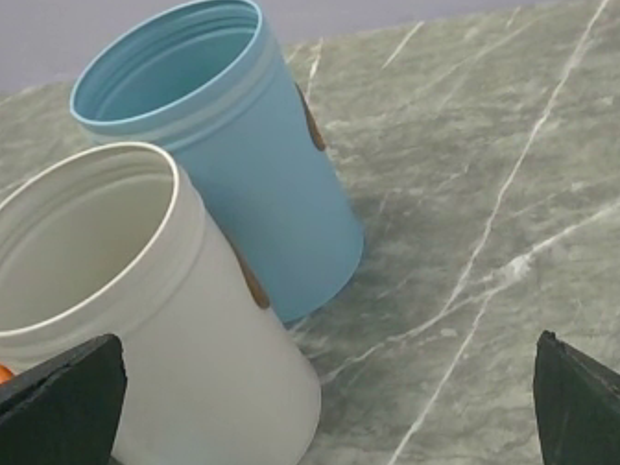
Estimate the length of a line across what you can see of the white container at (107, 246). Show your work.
Real size: about 18.1 cm
Edge pixels: (11, 196), (305, 448)
Size in the image = sqrt((305 - 11)^2 + (448 - 196)^2) = 387 px
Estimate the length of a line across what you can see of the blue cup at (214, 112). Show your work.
Real size: about 18.1 cm
Edge pixels: (132, 30), (359, 257)
Size in the image = sqrt((359 - 132)^2 + (257 - 30)^2) = 321 px
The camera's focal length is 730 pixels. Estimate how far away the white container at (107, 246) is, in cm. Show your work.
Depth = focal length * real size / size in the image = 730 * 18.1 / 387 = 34.1 cm
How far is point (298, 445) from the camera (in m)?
0.36
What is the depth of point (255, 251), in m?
0.39
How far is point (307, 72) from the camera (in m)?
0.61
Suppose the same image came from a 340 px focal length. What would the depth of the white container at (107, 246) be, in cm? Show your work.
Depth = focal length * real size / size in the image = 340 * 18.1 / 387 = 15.9 cm
